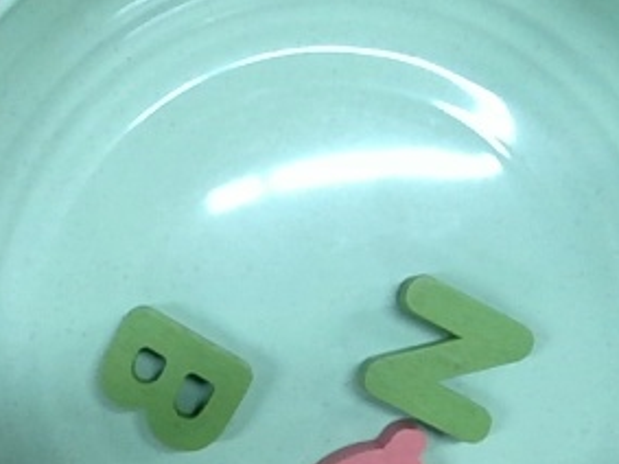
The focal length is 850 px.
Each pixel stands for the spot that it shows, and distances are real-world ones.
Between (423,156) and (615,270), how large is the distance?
0.051m

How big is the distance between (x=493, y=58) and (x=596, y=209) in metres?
0.041

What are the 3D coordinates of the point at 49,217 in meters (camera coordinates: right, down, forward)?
(-0.056, -0.003, 0.182)

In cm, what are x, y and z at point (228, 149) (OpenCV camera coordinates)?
(-1.8, -1.7, 18.8)

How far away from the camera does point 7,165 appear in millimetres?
178

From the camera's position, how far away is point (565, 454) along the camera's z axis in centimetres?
19.1

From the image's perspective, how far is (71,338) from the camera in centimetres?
18.2

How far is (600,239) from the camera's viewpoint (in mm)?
194

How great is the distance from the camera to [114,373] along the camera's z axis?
179 mm

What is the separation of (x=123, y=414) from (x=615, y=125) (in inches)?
4.94

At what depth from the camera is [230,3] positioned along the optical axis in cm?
18.6

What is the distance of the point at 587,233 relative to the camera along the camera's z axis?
194 millimetres

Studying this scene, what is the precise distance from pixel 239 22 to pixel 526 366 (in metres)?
0.099

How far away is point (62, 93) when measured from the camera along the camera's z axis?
7.08 inches

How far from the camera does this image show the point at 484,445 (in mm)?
190

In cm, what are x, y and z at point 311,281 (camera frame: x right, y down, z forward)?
(0.0, 1.1, 18.9)

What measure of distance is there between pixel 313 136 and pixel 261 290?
0.036 m
